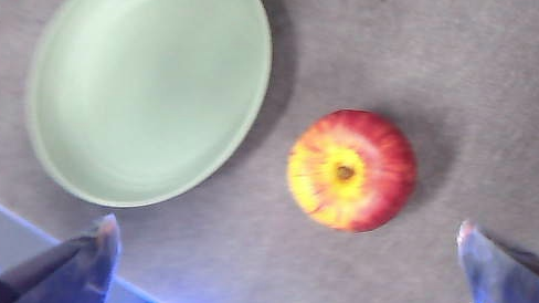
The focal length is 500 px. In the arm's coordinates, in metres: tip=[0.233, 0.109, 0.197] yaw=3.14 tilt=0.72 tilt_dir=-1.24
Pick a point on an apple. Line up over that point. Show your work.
Apple: pixel (351, 170)
Spot straight below the gripper: (374, 268)
Gap right in the image ≈ -0.003 m
Gap up in the image ≈ 0.047 m
Image right, in the arm's axes = (cos(yaw), sin(yaw)) = (cos(3.14), sin(3.14)) = (-1.000, 0.002)
Image up, in the arm's axes = (-sin(yaw), cos(yaw)) = (-0.002, -1.000)
Move = gap right * image right + gap up * image up = -0.003 * (-1.000, 0.002) + 0.047 * (-0.002, -1.000) = (0.003, -0.047) m
New position = tip + move = (0.233, 0.109) + (0.003, -0.047) = (0.236, 0.062) m
Distance to move = sqrt(0.003^2 + (-0.047)^2) = 0.047 m
Lined up before moving (within 0.02 m)? 0.047 >= 0.02, so no
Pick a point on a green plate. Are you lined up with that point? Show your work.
Green plate: pixel (149, 76)
Spot straight below the gripper: (374, 268)
Gap right in the image ≈ -0.169 m
Gap up in the image ≈ 0.147 m
Image right, in the arm's axes = (cos(yaw), sin(yaw)) = (cos(3.14), sin(3.14)) = (-1.000, 0.002)
Image up, in the arm's axes = (-sin(yaw), cos(yaw)) = (-0.002, -1.000)
Move = gap right * image right + gap up * image up = -0.169 * (-1.000, 0.002) + 0.147 * (-0.002, -1.000) = (0.169, -0.147) m
New position = tip + move = (0.233, 0.109) + (0.169, -0.147) = (0.402, -0.038) m
Distance to move = sqrt(0.169^2 + (-0.147)^2) = 0.224 m
Lined up (within 0.02 m)? 0.224 >= 0.02, so no
